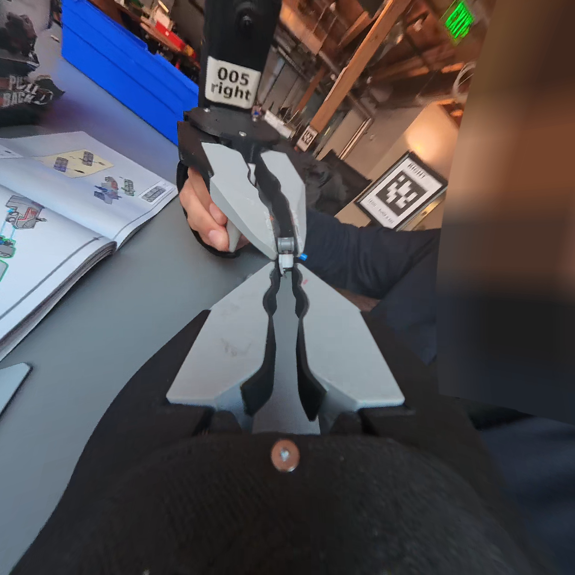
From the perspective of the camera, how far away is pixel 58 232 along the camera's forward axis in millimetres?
150

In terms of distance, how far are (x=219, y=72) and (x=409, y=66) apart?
579.8 cm

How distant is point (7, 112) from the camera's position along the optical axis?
22.0 centimetres

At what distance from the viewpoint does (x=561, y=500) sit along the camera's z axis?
18.4cm

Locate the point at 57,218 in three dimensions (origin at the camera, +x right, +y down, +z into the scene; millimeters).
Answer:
(-150, -45, 158)

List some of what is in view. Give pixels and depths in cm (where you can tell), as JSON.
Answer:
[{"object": "open instruction booklet", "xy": [62, 201], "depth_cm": 19.1}, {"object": "grey connector", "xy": [285, 243], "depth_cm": 12.9}, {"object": "blue bin", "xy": [124, 68], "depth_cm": 43.8}, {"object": "dark table", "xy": [140, 295], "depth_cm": 18.4}, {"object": "blue pin", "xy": [303, 256]}]

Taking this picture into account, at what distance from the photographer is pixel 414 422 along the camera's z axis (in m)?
0.06

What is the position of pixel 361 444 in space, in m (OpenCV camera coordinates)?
(0.016, 0.034, 0.052)

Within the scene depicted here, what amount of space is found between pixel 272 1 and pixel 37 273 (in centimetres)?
21.3

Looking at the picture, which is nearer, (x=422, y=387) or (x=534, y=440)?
(x=422, y=387)

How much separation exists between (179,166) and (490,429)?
384mm

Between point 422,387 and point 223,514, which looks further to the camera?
point 422,387

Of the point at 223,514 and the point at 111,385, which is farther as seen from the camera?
the point at 111,385

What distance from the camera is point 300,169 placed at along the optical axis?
0.602ft

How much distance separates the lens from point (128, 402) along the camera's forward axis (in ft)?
0.21

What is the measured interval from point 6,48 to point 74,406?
11.16 inches

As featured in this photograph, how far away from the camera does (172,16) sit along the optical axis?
4.34m

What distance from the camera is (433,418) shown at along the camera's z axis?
60 mm
